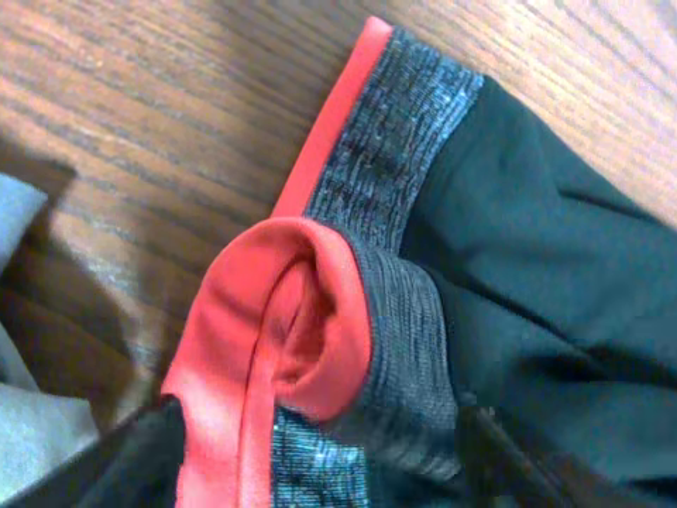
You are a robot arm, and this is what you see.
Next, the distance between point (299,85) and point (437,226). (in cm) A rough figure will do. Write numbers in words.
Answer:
seven centimetres
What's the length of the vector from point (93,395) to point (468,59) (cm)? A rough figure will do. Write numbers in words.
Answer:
eighteen centimetres
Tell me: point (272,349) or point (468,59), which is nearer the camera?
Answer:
point (272,349)
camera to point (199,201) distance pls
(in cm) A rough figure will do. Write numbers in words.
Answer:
fifteen centimetres
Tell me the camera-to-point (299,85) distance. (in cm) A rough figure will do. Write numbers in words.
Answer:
sixteen centimetres
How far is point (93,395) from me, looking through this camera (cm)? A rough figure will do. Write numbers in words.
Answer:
thirteen centimetres
